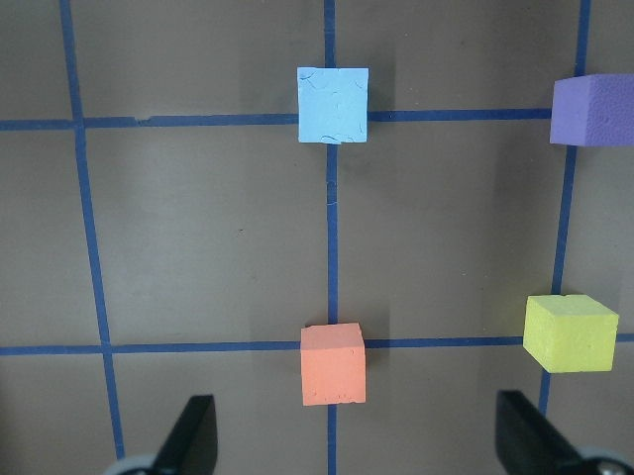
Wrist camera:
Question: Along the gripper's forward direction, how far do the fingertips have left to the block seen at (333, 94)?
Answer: 0.242 metres.

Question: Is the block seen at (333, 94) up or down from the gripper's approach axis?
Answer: Up.

